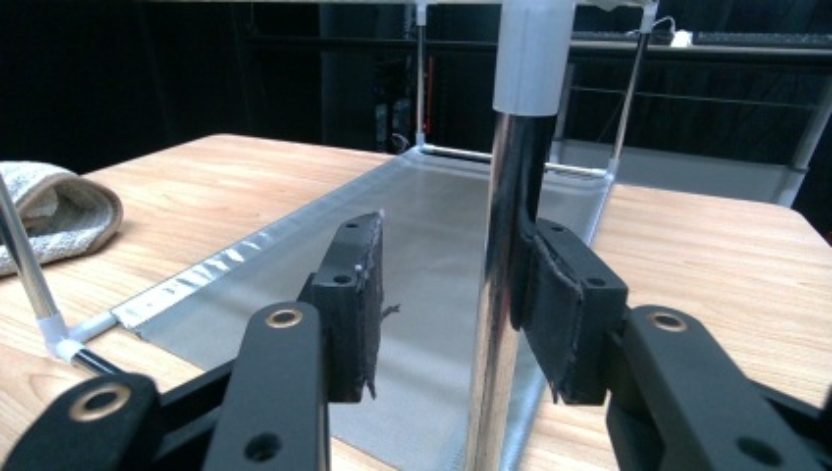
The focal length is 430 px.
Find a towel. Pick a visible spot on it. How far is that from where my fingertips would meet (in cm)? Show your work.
Where the fingertips would meet: pixel (448, 260), depth ≈ 11.2 cm
Towel: pixel (71, 210), depth ≈ 37.0 cm
Forward = object depth − fingertip depth = 37.0 − 11.2 = 25.8 cm
Right of the fingertips ≈ -30.9 cm
Down from the fingertips ≈ -2.8 cm
Total distance = √(forward² + right² + down²) = √(25.8² + (-30.9)² + (-2.8)²) = 40.4 cm
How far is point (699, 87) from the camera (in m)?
1.574
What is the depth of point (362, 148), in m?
1.672
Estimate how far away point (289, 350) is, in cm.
6.4
